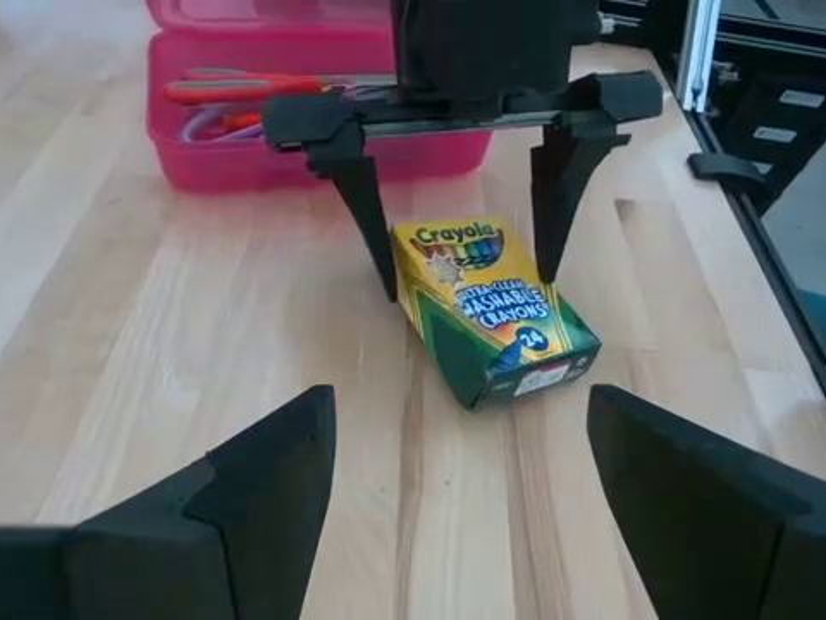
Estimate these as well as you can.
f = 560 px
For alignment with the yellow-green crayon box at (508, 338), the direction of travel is right.
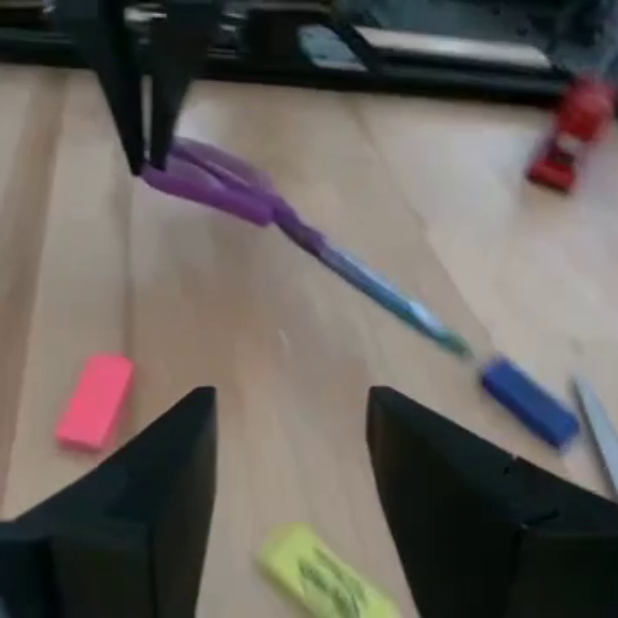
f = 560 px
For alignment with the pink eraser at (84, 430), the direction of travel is left.
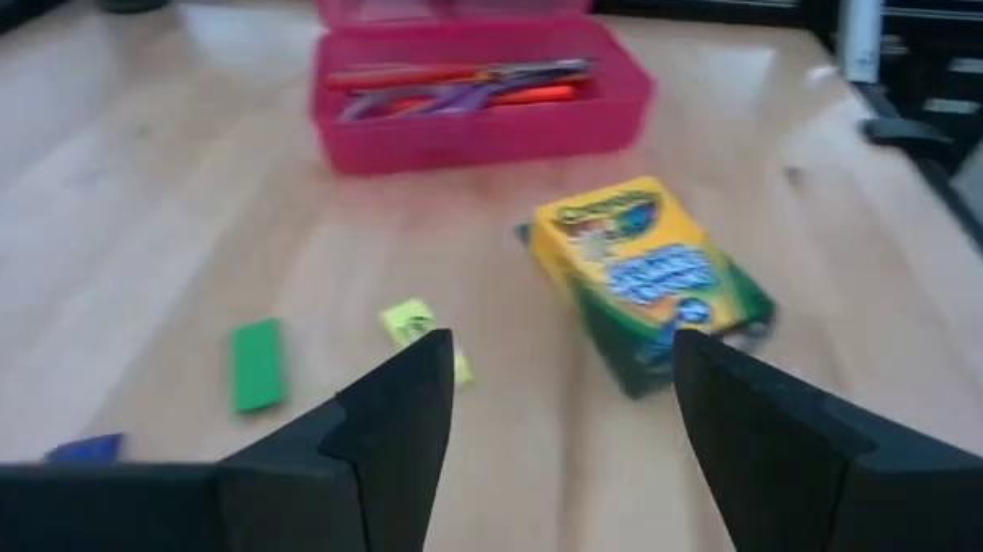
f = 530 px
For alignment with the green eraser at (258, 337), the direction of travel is left.
